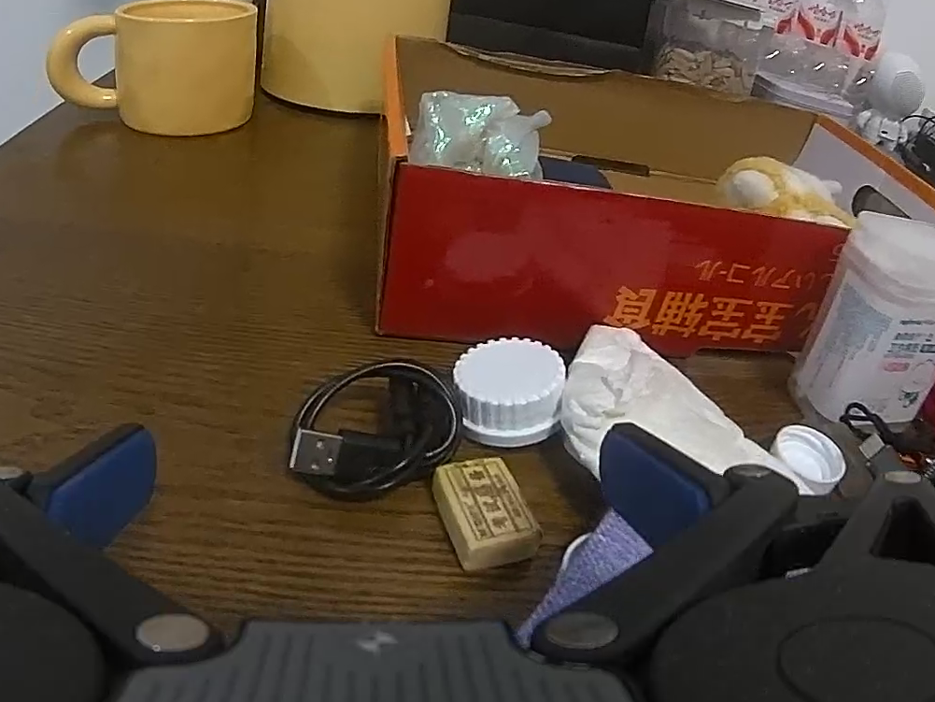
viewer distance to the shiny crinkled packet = 28.5 centimeters
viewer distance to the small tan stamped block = 17.7 centimeters
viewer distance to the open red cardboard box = 24.5 centimeters
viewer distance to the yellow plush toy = 31.8 centimeters
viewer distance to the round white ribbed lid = 21.8 centimeters
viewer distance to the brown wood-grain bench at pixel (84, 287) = 27.2 centimeters
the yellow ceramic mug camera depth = 41.1 centimeters
